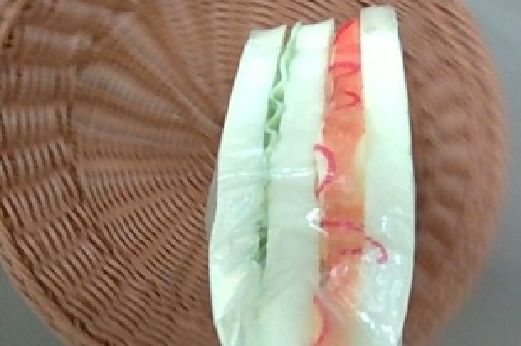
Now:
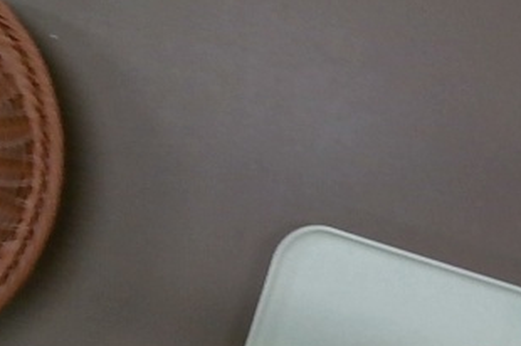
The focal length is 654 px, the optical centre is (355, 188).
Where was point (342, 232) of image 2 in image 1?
out of view
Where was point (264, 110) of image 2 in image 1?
out of view
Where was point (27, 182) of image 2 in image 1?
hidden
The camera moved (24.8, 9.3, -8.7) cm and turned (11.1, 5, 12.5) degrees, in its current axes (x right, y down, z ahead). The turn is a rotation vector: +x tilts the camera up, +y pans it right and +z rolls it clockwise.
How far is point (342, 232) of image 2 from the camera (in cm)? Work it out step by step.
Match in image 1: out of view, so can't triangulate
Estimated depth ≈ 48.9 cm
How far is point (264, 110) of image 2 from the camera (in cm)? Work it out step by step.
Match in image 1: out of view, so can't triangulate
Estimated depth ≈ 49.2 cm
